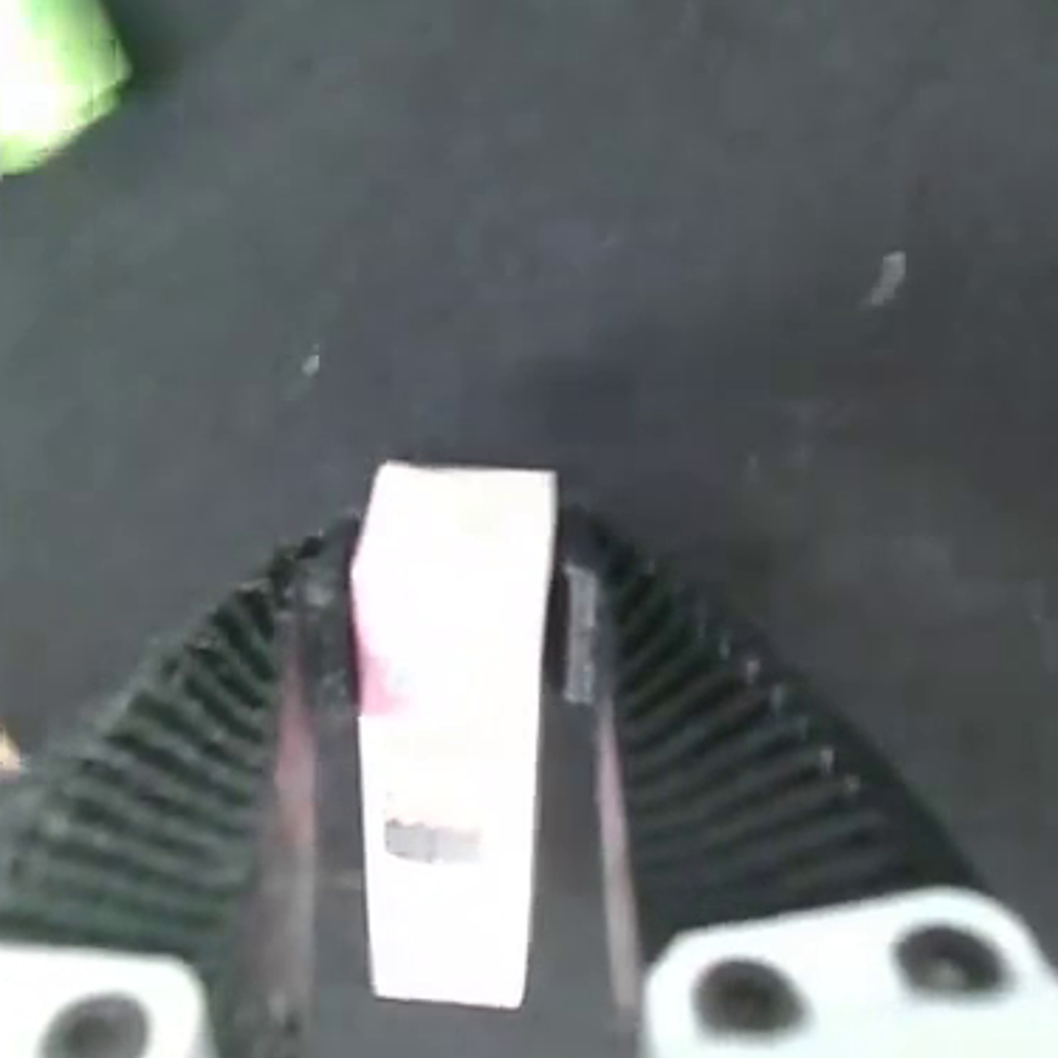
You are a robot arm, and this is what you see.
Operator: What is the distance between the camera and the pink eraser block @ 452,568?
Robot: 120 millimetres
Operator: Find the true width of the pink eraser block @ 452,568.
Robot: 18 millimetres
